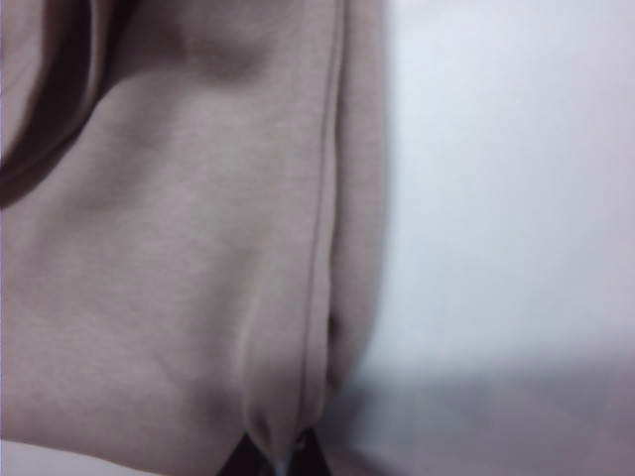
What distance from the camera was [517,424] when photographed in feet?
0.32

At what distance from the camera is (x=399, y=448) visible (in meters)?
0.11

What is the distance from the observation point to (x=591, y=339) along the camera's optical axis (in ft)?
0.29

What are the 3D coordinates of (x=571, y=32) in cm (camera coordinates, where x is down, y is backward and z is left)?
(-3.7, -8.2, -4.5)

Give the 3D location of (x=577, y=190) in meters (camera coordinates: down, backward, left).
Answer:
(-0.009, -0.086, -0.048)

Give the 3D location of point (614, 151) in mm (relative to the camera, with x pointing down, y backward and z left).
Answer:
(-16, -83, -53)

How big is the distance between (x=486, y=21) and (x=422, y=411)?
3.33 inches

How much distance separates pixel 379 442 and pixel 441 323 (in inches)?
1.38

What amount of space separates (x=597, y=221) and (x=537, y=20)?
3.9cm

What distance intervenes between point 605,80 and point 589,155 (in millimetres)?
13

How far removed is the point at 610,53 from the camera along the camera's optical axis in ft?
0.27

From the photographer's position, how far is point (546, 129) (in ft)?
0.28

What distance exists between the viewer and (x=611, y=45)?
0.264 feet

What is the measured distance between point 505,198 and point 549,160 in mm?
11

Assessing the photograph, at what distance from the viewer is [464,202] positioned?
95mm

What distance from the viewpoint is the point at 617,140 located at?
0.270 ft

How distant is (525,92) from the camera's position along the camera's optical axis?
0.285 ft
